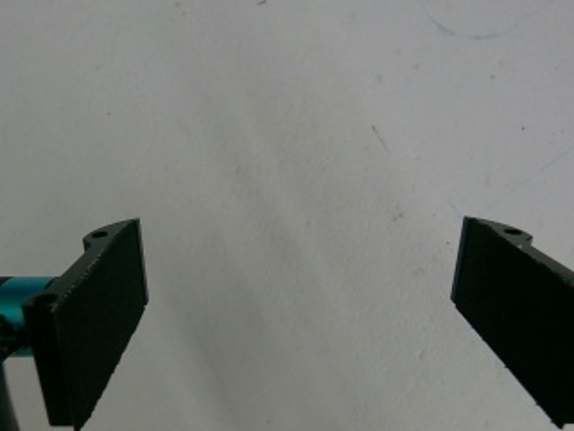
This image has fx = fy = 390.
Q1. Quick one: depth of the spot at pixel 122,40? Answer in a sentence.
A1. From the lens, the spot at pixel 122,40 is about 17.5 cm away.

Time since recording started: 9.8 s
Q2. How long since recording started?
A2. It has been 9.8 s since recording started.

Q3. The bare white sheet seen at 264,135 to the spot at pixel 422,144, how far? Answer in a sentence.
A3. The actual distance between the bare white sheet seen at 264,135 and the spot at pixel 422,144 is close to 7.9 cm.

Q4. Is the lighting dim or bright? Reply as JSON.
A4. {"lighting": "dim"}

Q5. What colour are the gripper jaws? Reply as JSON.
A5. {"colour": "black"}

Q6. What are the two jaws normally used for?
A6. They are used for gripping and holding objects.

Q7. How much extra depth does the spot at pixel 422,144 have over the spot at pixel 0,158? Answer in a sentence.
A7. Compared with the spot at pixel 0,158, the spot at pixel 422,144 is farther from the lens by 4.2 cm.

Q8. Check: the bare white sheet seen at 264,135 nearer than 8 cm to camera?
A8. No

